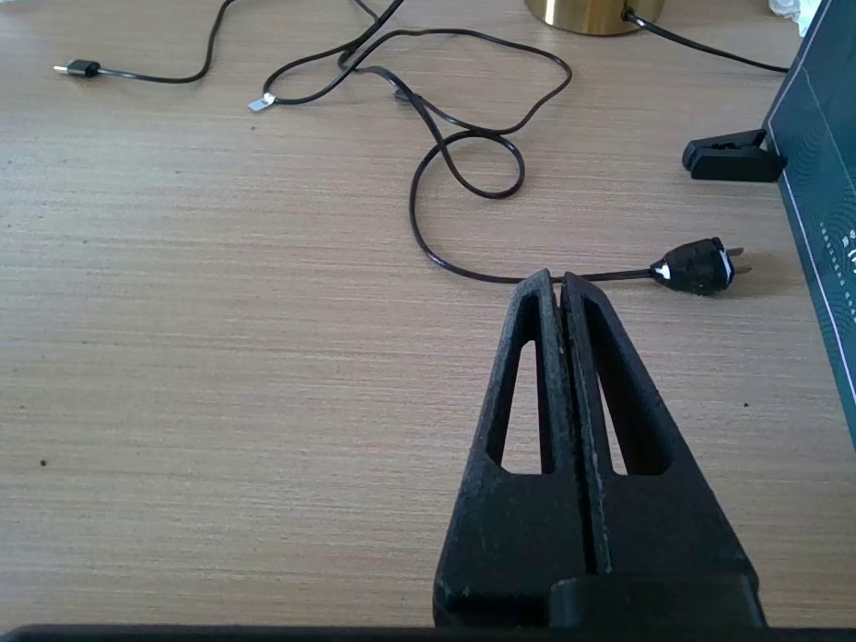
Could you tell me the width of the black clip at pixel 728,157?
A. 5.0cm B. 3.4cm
B
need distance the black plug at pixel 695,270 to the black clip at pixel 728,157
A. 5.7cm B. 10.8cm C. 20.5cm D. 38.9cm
B
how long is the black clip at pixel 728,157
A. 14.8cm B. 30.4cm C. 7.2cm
C
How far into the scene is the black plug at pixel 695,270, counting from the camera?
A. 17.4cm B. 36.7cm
B
